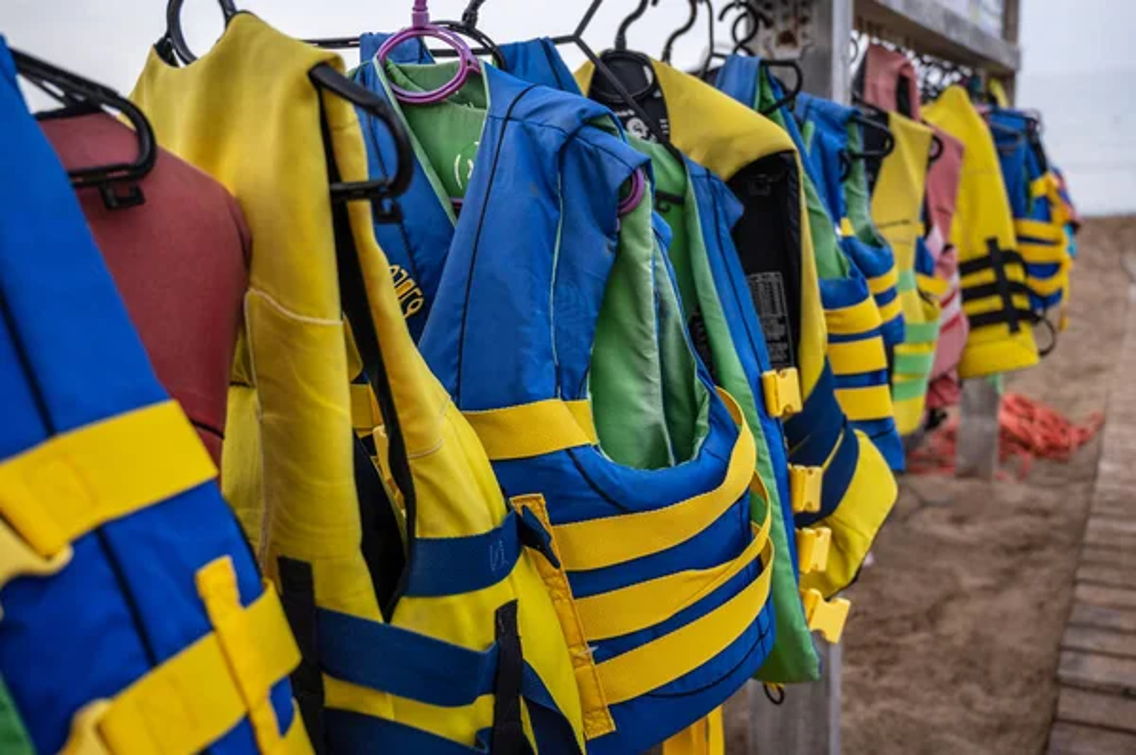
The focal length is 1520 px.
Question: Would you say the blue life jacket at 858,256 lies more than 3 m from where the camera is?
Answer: no

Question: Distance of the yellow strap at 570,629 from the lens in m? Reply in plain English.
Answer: I'd say 1.25 m.

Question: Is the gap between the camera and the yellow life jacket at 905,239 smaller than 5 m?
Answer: yes

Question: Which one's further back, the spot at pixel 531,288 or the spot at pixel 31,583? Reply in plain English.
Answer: The spot at pixel 531,288 is the farther one.

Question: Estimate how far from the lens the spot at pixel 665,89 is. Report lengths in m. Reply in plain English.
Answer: I'd estimate 1.63 m.

